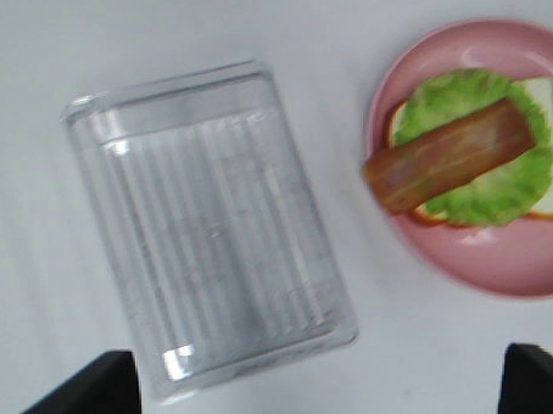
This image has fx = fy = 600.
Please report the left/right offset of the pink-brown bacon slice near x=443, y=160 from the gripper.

Right 3.6 in

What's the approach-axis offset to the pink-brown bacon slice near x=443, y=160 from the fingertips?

~11.7 in

